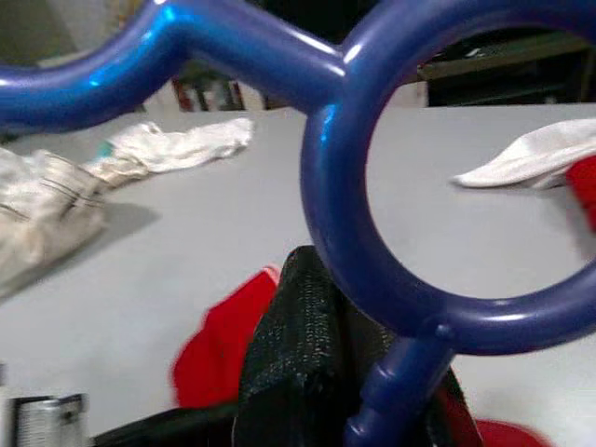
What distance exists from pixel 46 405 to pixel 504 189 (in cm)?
41.1

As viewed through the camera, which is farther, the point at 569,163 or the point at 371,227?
the point at 569,163

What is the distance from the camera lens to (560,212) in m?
0.340

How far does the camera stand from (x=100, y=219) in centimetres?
47.5

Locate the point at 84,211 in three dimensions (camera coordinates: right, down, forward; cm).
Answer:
(-25.0, -0.9, 43.8)

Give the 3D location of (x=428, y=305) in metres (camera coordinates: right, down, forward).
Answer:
(0.019, 0.013, 0.055)

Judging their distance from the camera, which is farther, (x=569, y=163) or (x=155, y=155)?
(x=155, y=155)

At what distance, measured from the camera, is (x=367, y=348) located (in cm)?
6.2

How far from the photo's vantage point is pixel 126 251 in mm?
430

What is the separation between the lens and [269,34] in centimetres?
4.7

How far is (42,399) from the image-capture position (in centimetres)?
12.9

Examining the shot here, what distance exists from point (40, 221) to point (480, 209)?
0.458m

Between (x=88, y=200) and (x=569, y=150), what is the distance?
52.2 cm

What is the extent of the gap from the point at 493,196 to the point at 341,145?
15.19 inches

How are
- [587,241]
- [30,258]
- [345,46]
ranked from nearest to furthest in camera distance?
[345,46] → [587,241] → [30,258]

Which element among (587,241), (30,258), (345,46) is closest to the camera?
(345,46)

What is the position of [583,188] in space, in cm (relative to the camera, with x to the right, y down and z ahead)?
(24.3, -2.6, 32.0)

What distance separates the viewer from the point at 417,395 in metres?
0.055

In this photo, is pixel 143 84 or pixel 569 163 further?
pixel 569 163

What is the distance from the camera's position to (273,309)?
6.9 centimetres

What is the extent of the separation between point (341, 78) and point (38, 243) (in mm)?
457

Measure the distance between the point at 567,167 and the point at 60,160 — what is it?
53.5 cm

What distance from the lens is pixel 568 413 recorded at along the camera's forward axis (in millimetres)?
197
